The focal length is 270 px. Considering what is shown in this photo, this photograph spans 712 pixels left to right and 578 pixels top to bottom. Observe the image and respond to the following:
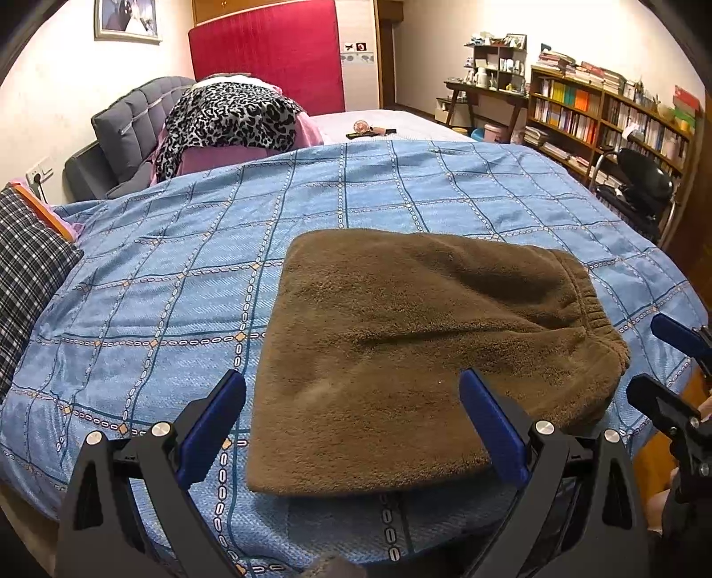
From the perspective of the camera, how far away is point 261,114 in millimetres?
857

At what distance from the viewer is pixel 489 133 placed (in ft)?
7.484

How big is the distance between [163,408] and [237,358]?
0.339ft

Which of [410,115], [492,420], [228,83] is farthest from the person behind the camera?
[410,115]

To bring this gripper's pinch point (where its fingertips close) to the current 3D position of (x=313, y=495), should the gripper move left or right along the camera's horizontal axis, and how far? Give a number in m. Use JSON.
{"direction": "left", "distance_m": 0.021}

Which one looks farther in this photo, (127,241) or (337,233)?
(127,241)

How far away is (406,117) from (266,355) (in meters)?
2.398

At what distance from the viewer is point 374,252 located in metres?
0.236

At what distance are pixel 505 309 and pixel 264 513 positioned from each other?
249 mm

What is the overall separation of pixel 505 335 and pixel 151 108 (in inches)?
75.47

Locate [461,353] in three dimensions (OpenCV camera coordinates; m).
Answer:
(0.073, 0.041, 0.170)

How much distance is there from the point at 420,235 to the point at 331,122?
213.6cm

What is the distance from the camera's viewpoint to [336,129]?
1670 mm

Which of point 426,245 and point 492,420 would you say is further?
point 426,245

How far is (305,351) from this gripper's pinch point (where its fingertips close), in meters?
0.067

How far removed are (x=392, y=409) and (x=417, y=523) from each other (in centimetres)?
9.4

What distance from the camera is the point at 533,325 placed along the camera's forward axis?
0.185 meters

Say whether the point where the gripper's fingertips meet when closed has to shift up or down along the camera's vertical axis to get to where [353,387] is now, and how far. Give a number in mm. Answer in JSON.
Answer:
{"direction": "down", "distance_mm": 24}

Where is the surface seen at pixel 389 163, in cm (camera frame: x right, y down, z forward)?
(8.9, -31.2, 60.6)

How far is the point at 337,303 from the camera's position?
20.7cm

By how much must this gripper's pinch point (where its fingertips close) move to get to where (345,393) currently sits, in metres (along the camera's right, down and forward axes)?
(-0.004, 0.027, 0.031)

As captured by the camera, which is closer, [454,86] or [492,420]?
[492,420]

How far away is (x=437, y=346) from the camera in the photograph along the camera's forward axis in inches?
6.95

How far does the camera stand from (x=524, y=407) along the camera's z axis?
13.4 centimetres

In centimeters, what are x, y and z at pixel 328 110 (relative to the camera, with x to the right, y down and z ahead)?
(-28.7, -220.4, 277.7)

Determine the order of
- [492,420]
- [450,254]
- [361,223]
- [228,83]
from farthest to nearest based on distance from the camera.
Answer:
[228,83] → [361,223] → [450,254] → [492,420]

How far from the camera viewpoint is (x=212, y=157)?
86.0 centimetres
